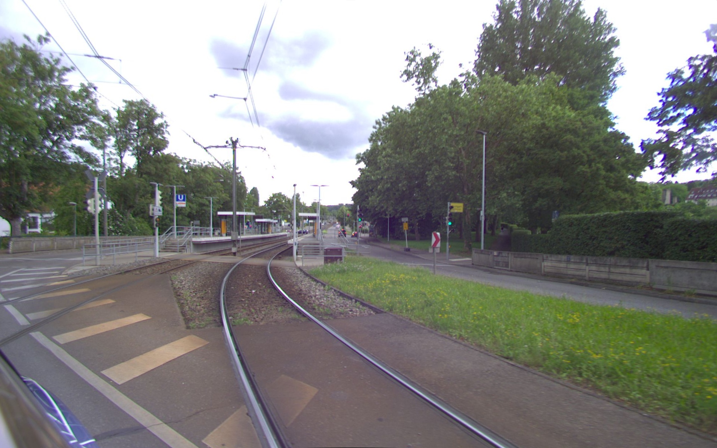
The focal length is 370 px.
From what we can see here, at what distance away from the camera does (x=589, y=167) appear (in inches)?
834

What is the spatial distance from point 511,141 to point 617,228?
1004 cm

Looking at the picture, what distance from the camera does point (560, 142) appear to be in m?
21.7

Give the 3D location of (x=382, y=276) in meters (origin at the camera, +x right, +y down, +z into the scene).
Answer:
(0.86, 1.53, 10.97)

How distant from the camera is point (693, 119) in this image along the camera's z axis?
13509 millimetres

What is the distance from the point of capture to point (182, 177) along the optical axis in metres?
63.1

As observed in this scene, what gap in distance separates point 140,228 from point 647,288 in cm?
4670

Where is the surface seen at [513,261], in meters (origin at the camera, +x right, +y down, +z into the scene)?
(7.39, 1.76, 17.17)

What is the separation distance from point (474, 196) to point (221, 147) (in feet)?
61.9

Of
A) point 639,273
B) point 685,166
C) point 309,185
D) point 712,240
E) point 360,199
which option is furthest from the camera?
point 360,199

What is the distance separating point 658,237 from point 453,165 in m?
14.4

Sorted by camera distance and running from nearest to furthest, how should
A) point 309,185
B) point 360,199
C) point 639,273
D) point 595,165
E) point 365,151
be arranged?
1. point 639,273
2. point 595,165
3. point 309,185
4. point 365,151
5. point 360,199

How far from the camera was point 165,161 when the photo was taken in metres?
44.0

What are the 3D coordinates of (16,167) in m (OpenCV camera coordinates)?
(-23.15, -3.72, 25.65)

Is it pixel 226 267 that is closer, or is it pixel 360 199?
pixel 226 267

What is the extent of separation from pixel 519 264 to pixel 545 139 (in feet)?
36.1

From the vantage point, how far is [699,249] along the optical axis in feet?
42.6

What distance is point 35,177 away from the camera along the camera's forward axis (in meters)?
25.9

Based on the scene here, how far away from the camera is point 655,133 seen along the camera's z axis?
1496 cm

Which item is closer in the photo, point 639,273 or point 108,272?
point 639,273

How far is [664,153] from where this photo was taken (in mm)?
14843

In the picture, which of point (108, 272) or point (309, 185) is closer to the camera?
point (108, 272)

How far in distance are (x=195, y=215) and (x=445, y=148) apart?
5194 centimetres
